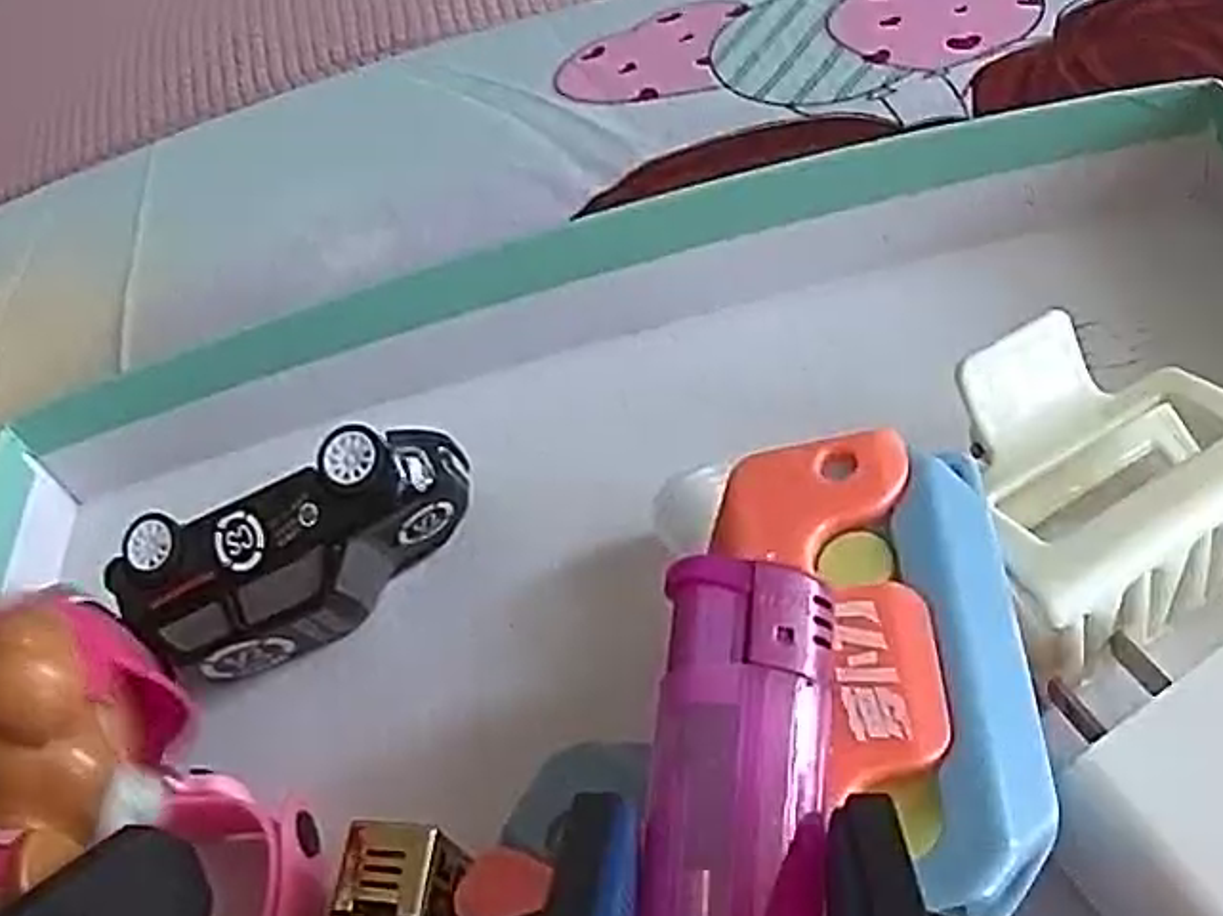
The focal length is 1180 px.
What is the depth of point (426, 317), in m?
0.25
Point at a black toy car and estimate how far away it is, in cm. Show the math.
Pixel: (287, 565)
Endpoints: (268, 485), (336, 639)
Size in pixels = √((336 - 268)² + (639 - 485)²) = 168 px
Actual size ≈ 3.1 cm
Distance from the camera = focal length · actual size / size in pixels = 1180 · 3.1 / 168 = 21.8 cm
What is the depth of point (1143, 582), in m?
0.16
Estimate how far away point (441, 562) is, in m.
0.23
